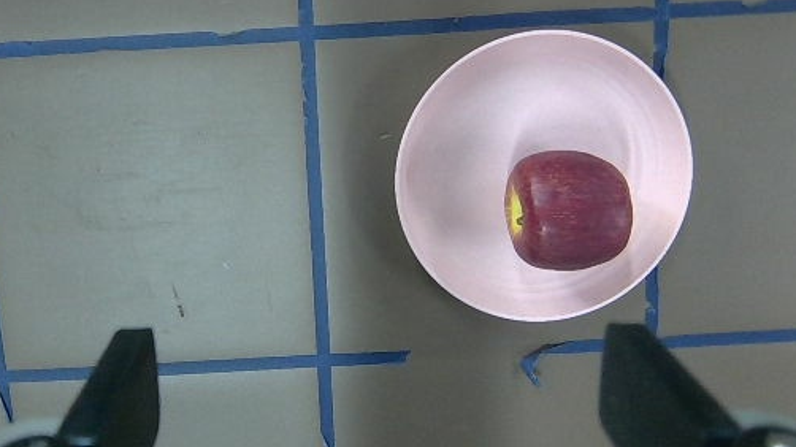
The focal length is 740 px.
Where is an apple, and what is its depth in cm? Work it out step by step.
Position in the image: (571, 210)
Edge pixels: (506, 210), (631, 210)
Size in pixels = 631 − 506 = 125 px
Real size ≈ 7.4 cm
Depth = focal length × real size / size in pixels = 740 × 7.4 / 125 = 43.8 cm
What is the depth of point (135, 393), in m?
0.128
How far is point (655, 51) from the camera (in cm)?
50.4
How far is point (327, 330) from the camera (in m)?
0.540
